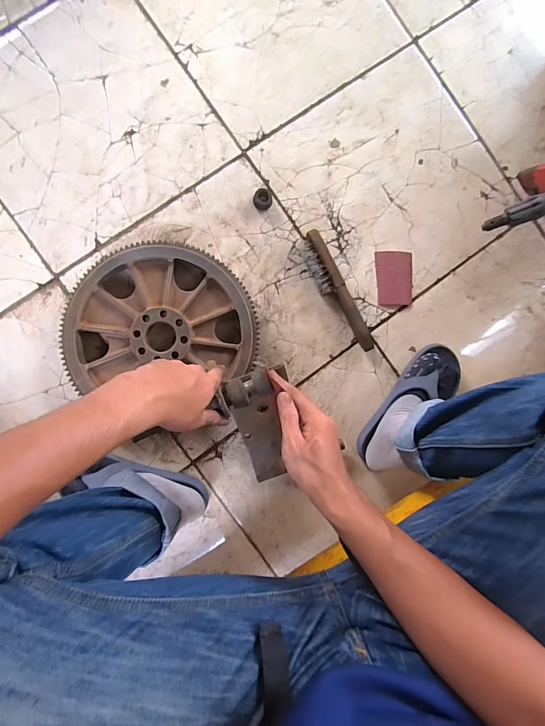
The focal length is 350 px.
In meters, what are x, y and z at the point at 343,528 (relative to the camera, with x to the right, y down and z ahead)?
(0.068, 0.160, 0.340)

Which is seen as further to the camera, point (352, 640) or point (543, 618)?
point (352, 640)

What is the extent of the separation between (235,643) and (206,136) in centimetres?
73.8

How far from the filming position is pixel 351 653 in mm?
317

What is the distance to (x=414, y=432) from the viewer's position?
481 millimetres

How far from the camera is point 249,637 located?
12.73 inches

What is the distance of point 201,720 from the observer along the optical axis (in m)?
0.271

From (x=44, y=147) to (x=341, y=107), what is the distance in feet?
1.755

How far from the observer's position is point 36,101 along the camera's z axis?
61.5 cm

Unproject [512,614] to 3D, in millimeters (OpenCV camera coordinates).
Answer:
(203, 214, 300)

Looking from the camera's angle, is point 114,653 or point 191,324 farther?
point 191,324

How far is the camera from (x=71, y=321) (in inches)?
22.73

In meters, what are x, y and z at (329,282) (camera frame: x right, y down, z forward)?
(0.102, -0.144, 0.630)

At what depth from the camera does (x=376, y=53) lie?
25.96 inches

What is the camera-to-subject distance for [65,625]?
0.240 meters

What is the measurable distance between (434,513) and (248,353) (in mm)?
354

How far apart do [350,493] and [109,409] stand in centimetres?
23.8

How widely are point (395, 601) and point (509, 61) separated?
93.4 cm

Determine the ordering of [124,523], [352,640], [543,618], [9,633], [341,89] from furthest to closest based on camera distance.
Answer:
[341,89]
[124,523]
[352,640]
[543,618]
[9,633]

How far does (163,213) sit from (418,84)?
54.1cm

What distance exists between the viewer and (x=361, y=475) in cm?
65.6

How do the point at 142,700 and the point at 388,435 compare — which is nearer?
the point at 142,700

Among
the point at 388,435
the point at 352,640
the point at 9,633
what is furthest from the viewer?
the point at 388,435
